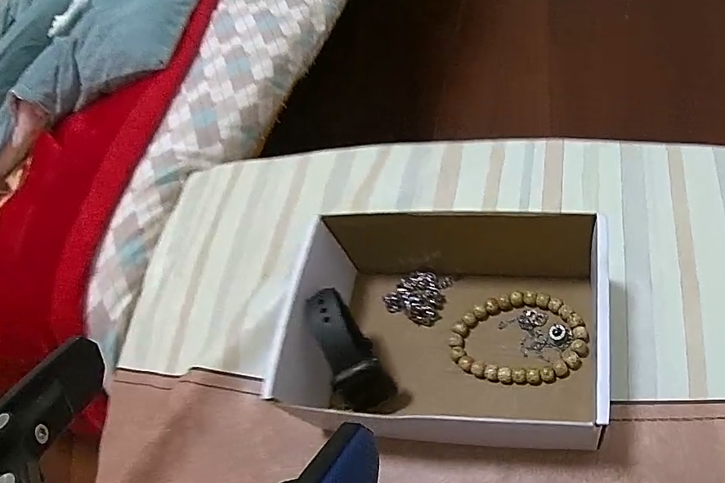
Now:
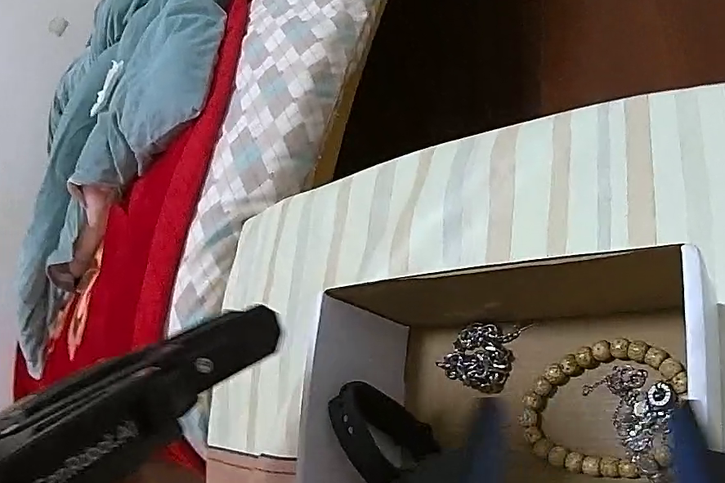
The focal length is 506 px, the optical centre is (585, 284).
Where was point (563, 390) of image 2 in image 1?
[483, 324]
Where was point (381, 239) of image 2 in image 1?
[337, 205]
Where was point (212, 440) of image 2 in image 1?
[124, 363]
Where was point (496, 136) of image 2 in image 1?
[445, 145]
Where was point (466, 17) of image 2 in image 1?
[379, 56]
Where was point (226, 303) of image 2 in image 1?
[162, 242]
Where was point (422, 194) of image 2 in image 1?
[382, 174]
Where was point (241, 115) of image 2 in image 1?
[203, 80]
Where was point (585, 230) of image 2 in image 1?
hidden
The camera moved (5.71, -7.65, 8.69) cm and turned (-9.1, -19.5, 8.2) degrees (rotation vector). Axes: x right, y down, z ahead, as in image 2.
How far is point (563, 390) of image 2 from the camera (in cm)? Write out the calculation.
Same point in image 1: (483, 324)
Lens distortion: small
Without the rotation = (483, 324) rotated by (9.1, 19.5, -8.2) degrees = (658, 245)
Parallax in y = 245 - 390 = -145 px
Pixels from centre = 245 - 284 = -39 px
Depth = (focal length * move down - pixels from centre * move ahead) / parallax = (506 * (-7.65) - (-39) * 8.69) / (-145) = (-3870.9 - (-338.91)) / (-145) = -3531.99 / (-145) = 24.4 cm
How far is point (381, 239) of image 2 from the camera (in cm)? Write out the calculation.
Same point in image 1: (337, 205)
Lens distortion: too large to triangulate
Depth ≈ 32.0 cm
